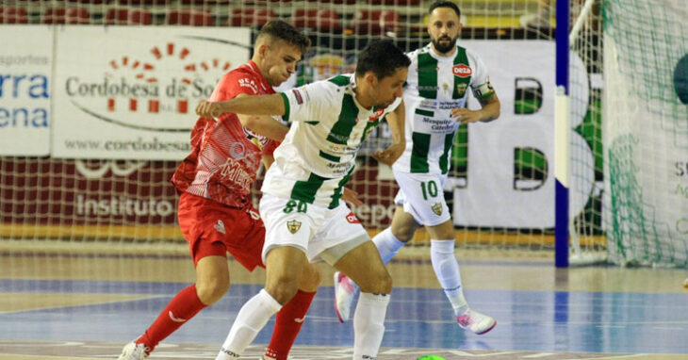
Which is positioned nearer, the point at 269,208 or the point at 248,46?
the point at 269,208

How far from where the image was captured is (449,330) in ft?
46.8

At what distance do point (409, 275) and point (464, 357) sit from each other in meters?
11.1

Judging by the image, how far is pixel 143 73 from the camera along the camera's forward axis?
98.6 feet

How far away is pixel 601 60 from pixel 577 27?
2.27m

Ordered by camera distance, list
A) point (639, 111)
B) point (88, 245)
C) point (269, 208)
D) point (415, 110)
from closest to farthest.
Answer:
1. point (269, 208)
2. point (415, 110)
3. point (639, 111)
4. point (88, 245)

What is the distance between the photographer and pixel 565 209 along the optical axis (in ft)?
80.4

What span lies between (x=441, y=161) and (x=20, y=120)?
15.3 m

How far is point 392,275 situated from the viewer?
73.1ft

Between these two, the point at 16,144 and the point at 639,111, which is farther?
the point at 16,144

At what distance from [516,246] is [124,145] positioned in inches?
214

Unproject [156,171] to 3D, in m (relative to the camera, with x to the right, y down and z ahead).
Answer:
(-2.50, -0.12, 30.11)

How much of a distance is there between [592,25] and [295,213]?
58.0 ft

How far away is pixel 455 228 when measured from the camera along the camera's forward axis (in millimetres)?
28844

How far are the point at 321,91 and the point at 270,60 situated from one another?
1.25 meters

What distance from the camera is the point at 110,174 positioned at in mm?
30250

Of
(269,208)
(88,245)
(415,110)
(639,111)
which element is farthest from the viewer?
(88,245)

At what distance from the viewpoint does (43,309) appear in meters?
16.2

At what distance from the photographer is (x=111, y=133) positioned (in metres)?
30.1

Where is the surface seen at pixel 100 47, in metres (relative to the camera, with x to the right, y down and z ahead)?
(-3.28, -1.78, 30.30)

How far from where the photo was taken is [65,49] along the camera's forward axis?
30250 millimetres

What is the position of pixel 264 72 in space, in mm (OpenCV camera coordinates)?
(-387, -524, 10937)

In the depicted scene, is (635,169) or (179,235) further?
(179,235)
